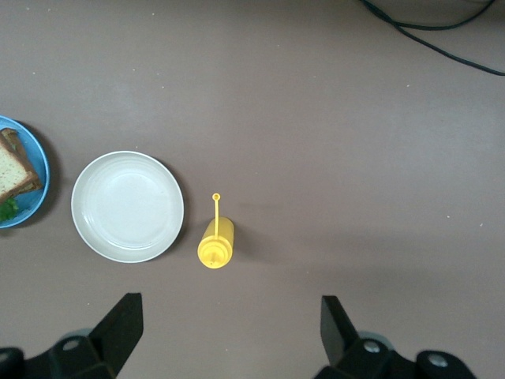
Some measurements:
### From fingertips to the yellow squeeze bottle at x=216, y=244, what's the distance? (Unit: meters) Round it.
It measures 0.25 meters.

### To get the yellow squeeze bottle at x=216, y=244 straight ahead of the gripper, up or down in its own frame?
It's down in the gripper's frame.

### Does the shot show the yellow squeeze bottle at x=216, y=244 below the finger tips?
No.

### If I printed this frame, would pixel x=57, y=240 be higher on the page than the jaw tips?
Yes.

